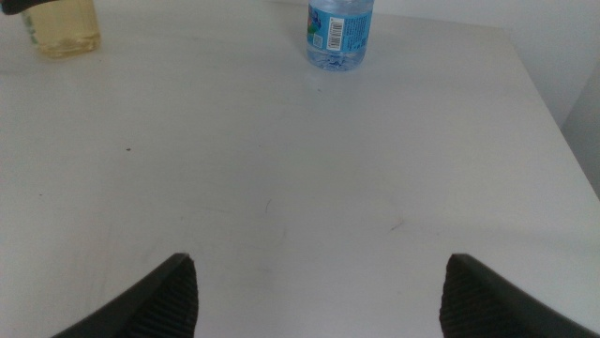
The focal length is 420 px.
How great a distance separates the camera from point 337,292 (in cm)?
26.2

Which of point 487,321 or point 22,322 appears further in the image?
point 22,322

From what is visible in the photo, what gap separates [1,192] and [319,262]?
23.1 cm

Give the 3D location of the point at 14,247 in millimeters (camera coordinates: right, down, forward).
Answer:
(-180, 50, 269)

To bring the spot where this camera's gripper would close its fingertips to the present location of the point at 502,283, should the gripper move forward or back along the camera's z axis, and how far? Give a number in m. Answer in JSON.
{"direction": "back", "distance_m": 0.022}

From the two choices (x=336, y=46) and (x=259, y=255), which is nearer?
(x=259, y=255)

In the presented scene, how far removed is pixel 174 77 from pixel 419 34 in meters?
0.322

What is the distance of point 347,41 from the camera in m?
0.448

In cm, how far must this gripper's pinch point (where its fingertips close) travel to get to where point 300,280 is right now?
15.3

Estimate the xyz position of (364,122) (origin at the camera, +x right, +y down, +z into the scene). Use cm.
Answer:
(6.1, -4.4, 40.0)

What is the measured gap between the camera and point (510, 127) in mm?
410

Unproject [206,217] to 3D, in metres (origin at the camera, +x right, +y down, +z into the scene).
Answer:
(-0.066, 0.034, 0.299)

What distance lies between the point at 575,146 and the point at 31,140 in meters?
0.684

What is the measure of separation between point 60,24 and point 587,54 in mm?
669

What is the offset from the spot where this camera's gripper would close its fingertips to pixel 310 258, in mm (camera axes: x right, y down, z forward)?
(0, 27, 160)

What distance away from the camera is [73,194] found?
0.305 meters

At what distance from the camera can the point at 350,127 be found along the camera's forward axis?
1.286 ft

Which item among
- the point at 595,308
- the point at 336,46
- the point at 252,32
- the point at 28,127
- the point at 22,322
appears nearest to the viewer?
the point at 22,322

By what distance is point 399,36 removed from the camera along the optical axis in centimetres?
55.0

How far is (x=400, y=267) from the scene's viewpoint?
27.9cm

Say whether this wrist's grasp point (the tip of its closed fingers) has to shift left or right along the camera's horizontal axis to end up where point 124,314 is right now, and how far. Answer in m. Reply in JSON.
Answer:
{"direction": "left", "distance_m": 0.040}

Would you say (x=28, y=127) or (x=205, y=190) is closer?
(x=205, y=190)

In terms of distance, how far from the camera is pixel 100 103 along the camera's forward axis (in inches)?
15.37

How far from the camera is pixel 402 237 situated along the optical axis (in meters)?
0.299

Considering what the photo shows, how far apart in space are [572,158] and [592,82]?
30.9 cm

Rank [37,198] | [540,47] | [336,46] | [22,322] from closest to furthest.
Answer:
[22,322], [37,198], [336,46], [540,47]

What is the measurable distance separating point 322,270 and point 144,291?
0.630 feet
